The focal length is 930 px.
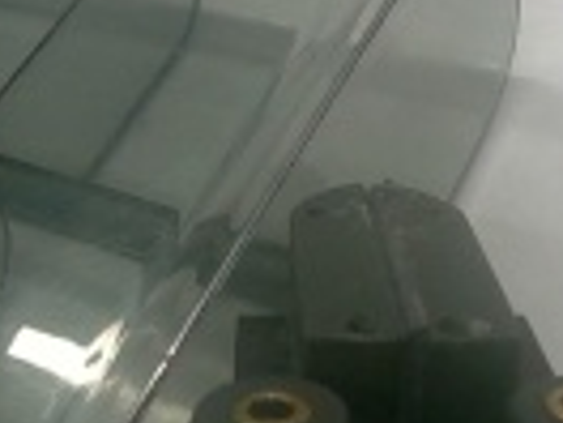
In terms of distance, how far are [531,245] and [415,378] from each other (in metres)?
0.063

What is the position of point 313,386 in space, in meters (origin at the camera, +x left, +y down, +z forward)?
(-0.003, 0.014, 0.074)

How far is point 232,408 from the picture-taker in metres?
0.073

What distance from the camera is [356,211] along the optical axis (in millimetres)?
100

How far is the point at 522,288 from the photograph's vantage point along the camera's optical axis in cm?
13.0

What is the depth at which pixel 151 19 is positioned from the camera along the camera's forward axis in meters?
0.185

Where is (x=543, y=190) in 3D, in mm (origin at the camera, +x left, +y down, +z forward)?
(-40, -3, 139)

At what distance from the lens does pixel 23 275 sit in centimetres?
15.5

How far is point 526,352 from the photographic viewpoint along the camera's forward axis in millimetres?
81

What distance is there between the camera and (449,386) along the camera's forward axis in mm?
77

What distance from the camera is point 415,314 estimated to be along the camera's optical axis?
8.0 cm

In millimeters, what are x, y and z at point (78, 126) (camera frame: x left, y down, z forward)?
(37, -15, 172)

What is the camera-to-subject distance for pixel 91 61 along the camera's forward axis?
0.181 m
